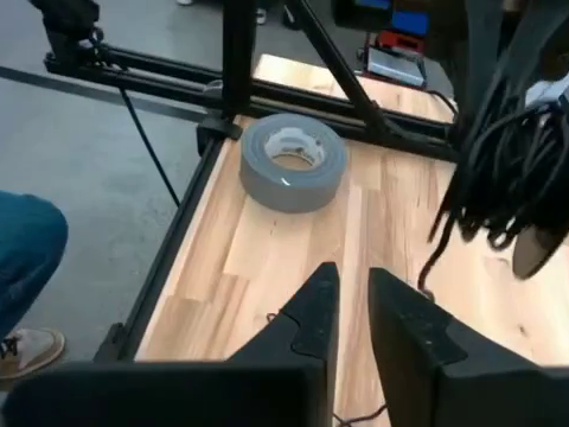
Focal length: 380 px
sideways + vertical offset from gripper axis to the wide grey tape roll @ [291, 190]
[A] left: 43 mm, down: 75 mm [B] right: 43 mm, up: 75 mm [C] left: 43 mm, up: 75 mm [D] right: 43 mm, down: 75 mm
A

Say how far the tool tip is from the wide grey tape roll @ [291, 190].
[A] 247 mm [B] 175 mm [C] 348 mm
C

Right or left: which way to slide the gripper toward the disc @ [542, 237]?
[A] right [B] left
A

